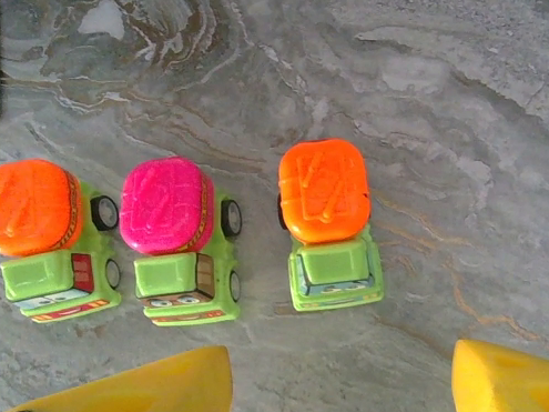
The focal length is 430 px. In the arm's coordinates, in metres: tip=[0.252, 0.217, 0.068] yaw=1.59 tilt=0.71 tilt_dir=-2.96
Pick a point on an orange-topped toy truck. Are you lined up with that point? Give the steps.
Orange-topped toy truck: at (43, 217)
Going straight down, the gripper lands at: (363, 346)
Gap right in the image ≈ -0.092 m
Gap up in the image ≈ 0.040 m
Image right, in the arm's axes = (cos(yaw), sin(yaw)) = (cos(1.59), sin(1.59)) = (-0.019, 1.000)
Image up, in the arm's axes = (-sin(yaw), cos(yaw)) = (-1.000, -0.019)
Move = gap right × image right + gap up × image up = -0.092 × (-0.019, 1.000) + 0.040 × (-1.000, -0.019) = (-0.038, -0.093) m
Target = tip + move = (0.252, 0.217) + (-0.038, -0.093) = (0.214, 0.124) m
Distance to move = √((-0.038)² + (-0.093)²) = 0.100 m
Lined up (within 0.02 m)? 0.100 ≥ 0.02, so no
